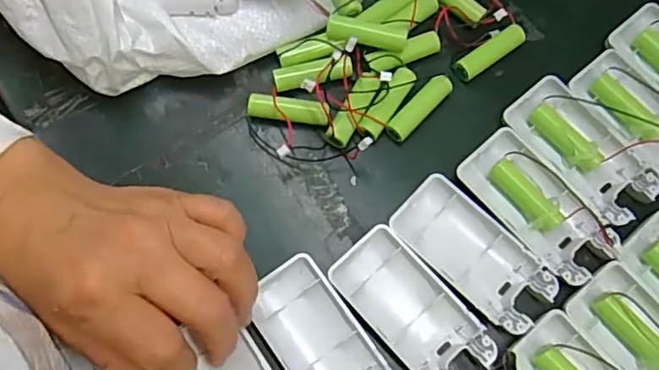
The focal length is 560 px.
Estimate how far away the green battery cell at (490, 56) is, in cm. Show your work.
Endpoints: (458, 74), (523, 28)
True span ≈ 5.1 cm
Apparent span = √((523 - 458)² + (74 - 28)²) = 80 px
Distance = focal length · true span / apparent span = 560 · 5.1 / 80 = 35.7 cm
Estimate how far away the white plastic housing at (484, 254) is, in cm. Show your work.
Endpoints: (400, 206), (532, 325)
True span ≈ 10.2 cm
Apparent span = √((532 - 400)² + (325 - 206)²) = 178 px
Distance = focal length · true span / apparent span = 560 · 10.2 / 178 = 32.1 cm
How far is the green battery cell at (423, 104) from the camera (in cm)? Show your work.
Endpoints: (448, 77), (390, 137)
True span ≈ 5.1 cm
Apparent span = √((448 - 390)² + (137 - 77)²) = 83 px
Distance = focal length · true span / apparent span = 560 · 5.1 / 83 = 34.4 cm
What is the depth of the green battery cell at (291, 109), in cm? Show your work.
Endpoints: (246, 106), (327, 118)
True span ≈ 5.0 cm
Apparent span = √((327 - 246)² + (118 - 106)²) = 82 px
Distance = focal length · true span / apparent span = 560 · 5.0 / 82 = 34.1 cm
